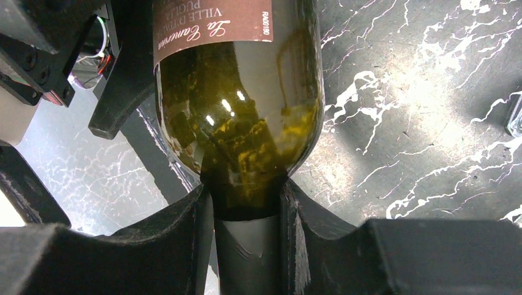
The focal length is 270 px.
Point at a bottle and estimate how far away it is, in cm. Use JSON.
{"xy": [240, 93], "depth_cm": 9.8}
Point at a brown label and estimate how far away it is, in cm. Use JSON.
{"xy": [194, 23], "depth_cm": 9.9}
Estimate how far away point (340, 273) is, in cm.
4.9
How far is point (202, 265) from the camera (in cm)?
10.3
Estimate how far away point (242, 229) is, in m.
0.11
